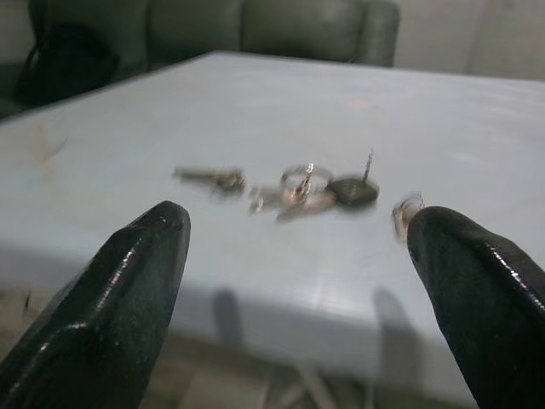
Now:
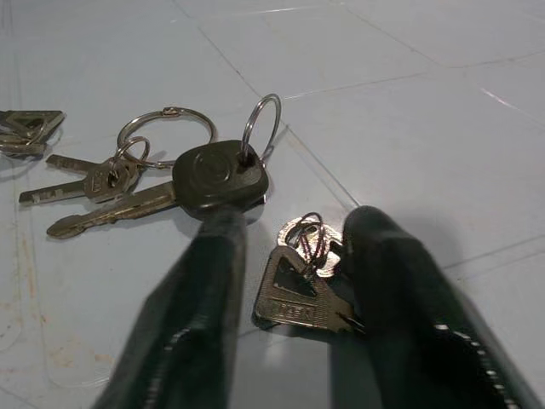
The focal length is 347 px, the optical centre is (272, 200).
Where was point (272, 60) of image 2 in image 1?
[333, 150]
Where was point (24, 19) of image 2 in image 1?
[171, 133]
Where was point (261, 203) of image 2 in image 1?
[372, 203]
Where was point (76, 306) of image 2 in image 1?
[314, 239]
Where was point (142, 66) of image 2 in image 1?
[264, 153]
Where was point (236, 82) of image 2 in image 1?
[322, 159]
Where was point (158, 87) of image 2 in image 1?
[282, 162]
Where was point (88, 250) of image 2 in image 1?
[303, 222]
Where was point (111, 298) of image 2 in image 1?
[328, 236]
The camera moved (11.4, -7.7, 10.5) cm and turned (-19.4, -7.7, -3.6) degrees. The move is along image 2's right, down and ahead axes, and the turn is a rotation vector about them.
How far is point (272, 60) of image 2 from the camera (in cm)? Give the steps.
In image 1: (333, 150)
Lens distortion: small
Corrected for the turn = (333, 150) rotated by (19.4, 7.7, 3.6) degrees = (401, 20)
Disparity in x = 401 − 272 = 129 px
Pixels from centre = 401 − 272 = 129 px
Depth = (focal length × move right − pixels from centre × move ahead) ÷ disparity = (347 × 11.4 − 129 × 10.5) ÷ 129 = (3955.8 − 1354.5) ÷ 129 = 2601.3 ÷ 129 = 20.2 cm
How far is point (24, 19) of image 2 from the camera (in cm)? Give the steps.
In image 1: (171, 133)
Lens distortion: small
Corrected for the turn = (171, 133) rotated by (19.4, 7.7, 3.6) degrees = (219, -4)
Disparity in x = 219 − 24 = 195 px
Pixels from centre = 219 − 272 = -53 px
Depth = (focal length × move right − pixels from centre × move ahead) ÷ disparity = (347 × 11.4 − (-53) × 10.5) ÷ 195 = (3955.8 − (-556.5)) ÷ 195 = 4512.3 ÷ 195 = 23.1 cm
